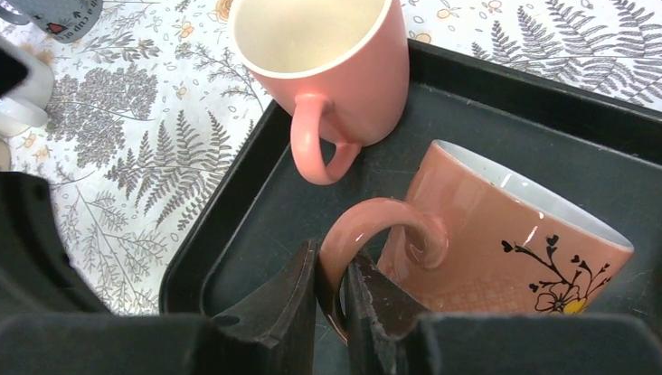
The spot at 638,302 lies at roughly 0.188 m from the camera.
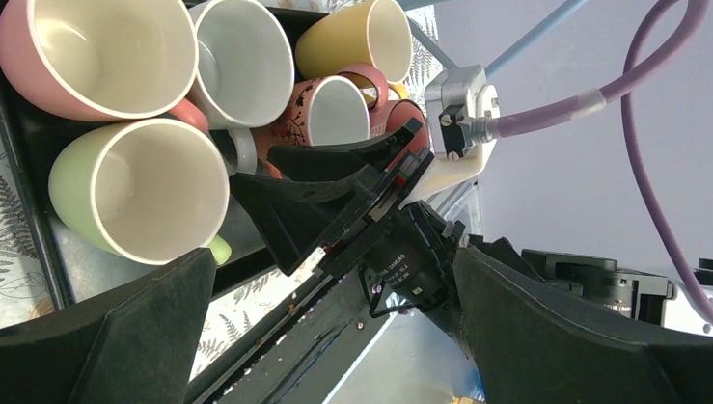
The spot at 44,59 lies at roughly 0.184 m from the camera.
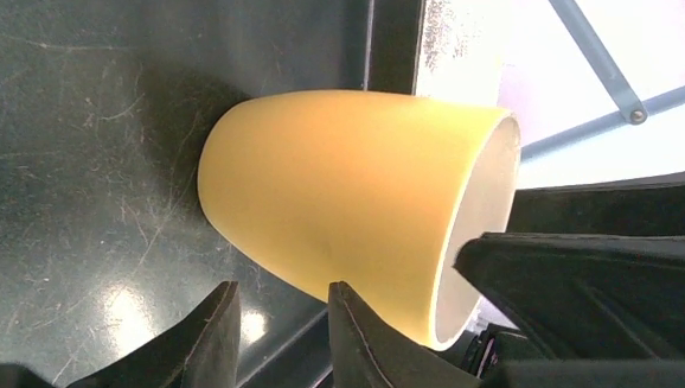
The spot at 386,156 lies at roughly 0.153 m from the camera.
